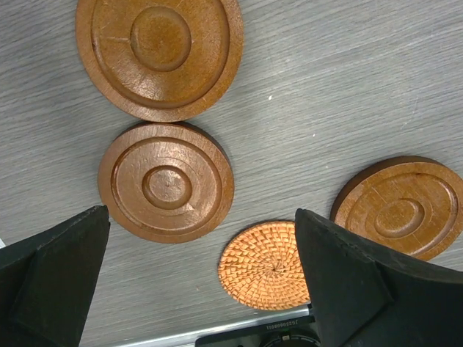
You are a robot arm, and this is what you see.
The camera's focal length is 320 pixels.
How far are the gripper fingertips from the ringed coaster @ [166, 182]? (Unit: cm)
11.1 cm.
